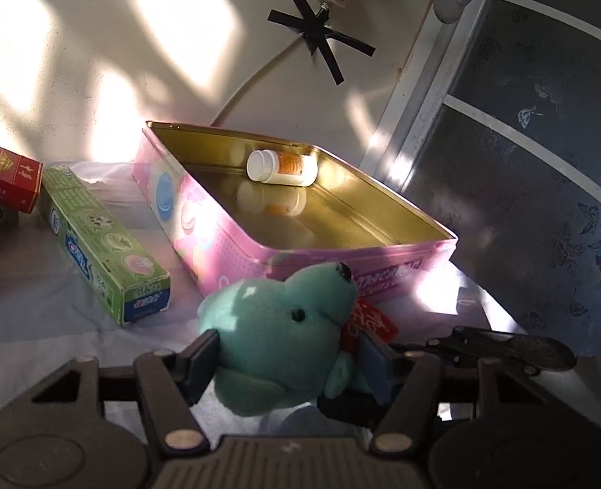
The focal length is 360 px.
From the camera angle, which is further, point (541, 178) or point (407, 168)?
point (407, 168)

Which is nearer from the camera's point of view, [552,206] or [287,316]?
[287,316]

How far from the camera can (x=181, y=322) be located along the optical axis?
0.235 metres

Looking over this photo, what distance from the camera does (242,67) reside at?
0.472m

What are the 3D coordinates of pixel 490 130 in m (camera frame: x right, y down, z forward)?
(0.368, -0.222, 0.591)

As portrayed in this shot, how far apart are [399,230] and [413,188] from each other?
0.286 meters

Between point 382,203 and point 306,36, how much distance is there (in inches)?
11.32

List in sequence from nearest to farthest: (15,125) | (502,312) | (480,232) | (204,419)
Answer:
(204,419) → (15,125) → (502,312) → (480,232)

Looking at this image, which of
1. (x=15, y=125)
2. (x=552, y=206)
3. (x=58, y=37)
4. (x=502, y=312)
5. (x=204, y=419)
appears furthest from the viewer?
(x=552, y=206)

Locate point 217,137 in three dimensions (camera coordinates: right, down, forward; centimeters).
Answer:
(-11.8, -15.5, 48.5)

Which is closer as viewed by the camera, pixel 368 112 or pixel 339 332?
pixel 339 332

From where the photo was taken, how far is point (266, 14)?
1.427ft

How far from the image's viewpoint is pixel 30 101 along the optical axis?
0.315m

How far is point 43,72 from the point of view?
0.306 meters

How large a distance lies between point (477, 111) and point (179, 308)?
25.56 inches

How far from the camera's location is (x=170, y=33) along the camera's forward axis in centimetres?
37.9

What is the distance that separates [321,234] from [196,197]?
8.59 inches

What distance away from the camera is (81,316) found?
20.0cm

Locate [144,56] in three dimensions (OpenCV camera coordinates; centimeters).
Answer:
(-19.8, -24.3, 37.8)

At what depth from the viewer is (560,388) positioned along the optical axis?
0.477 feet

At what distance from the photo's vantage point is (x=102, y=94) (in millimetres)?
375

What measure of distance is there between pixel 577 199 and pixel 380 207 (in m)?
0.369

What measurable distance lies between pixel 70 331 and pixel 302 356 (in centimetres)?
15.7
